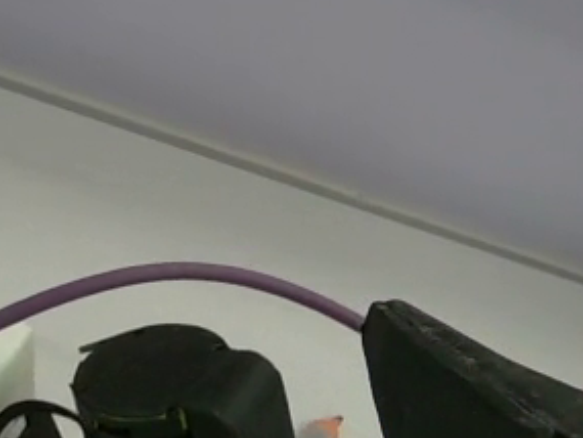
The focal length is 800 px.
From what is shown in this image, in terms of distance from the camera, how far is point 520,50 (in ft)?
2.521

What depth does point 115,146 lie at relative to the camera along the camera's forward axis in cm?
71.1

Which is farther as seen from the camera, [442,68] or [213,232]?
[442,68]

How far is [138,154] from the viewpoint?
716 mm

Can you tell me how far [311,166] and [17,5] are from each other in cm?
33.3

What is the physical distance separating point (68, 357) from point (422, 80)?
43.2 cm

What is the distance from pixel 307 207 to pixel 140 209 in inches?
7.24

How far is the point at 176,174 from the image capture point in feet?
2.376

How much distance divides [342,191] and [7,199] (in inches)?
14.37

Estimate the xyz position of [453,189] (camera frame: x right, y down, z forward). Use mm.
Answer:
(164, -31, 873)

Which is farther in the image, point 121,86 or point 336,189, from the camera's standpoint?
point 336,189

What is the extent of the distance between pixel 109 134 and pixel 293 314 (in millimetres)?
234

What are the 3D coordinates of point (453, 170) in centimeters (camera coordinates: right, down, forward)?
(16.1, -4.9, 85.6)

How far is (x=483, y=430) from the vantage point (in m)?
0.103

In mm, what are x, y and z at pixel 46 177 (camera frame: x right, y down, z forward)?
(-202, -35, 639)

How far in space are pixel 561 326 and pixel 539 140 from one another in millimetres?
186

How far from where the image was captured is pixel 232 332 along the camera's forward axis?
2.032ft

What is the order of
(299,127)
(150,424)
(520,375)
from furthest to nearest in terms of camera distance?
(299,127), (150,424), (520,375)

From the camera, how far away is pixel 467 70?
30.65 inches

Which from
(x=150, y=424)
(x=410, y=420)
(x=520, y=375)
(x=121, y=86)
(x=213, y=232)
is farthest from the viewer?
(x=121, y=86)

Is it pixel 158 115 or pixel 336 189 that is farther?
pixel 336 189

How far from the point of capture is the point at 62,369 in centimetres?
51.8

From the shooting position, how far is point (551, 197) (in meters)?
0.889
